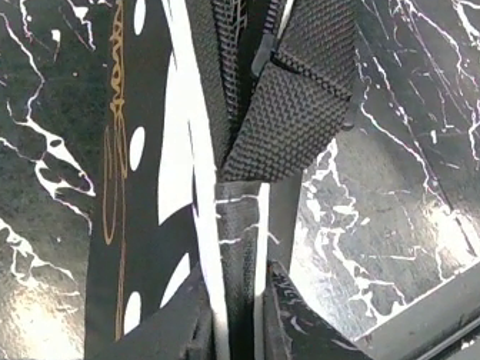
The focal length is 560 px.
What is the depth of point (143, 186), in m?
0.188
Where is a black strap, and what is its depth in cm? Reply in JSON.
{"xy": [306, 86], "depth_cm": 13.1}
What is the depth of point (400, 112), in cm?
37.8
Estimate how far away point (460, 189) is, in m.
0.383
